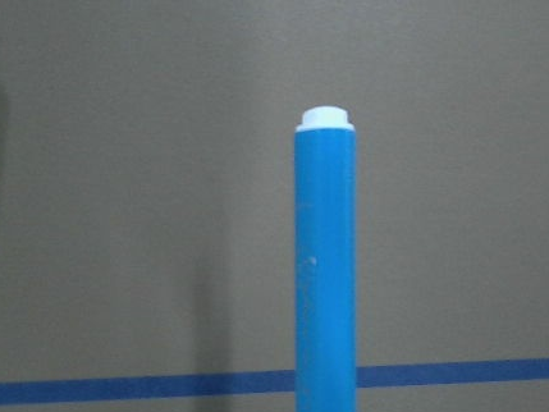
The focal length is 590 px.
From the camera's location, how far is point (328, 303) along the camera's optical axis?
0.437ft

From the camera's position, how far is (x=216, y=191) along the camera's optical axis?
0.263 meters

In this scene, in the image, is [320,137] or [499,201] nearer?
[320,137]

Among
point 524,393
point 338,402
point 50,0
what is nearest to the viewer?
point 338,402

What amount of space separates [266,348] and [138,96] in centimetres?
12.6

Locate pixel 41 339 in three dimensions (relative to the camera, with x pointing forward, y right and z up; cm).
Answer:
(26.0, -10.3, -5.9)

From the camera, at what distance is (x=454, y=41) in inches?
10.54

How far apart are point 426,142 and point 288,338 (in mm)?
109

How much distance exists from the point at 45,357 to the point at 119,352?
3.2cm

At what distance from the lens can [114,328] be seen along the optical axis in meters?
0.263

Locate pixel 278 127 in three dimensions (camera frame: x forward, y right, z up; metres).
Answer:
(0.263, 0.002, 0.035)

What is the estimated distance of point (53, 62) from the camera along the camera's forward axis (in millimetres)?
256

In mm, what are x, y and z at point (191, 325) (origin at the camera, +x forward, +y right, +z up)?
(265, -37, -54)

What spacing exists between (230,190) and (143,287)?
0.190ft

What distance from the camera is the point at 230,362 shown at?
268mm

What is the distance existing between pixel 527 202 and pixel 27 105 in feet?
0.752

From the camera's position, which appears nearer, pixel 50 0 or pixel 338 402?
pixel 338 402

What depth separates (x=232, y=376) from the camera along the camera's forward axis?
268 mm

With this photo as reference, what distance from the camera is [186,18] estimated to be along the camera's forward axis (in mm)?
259

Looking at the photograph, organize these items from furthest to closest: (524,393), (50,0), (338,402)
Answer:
(524,393), (50,0), (338,402)

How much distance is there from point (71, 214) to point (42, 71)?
0.063m

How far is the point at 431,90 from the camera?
268 millimetres

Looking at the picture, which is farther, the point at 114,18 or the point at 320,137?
the point at 114,18
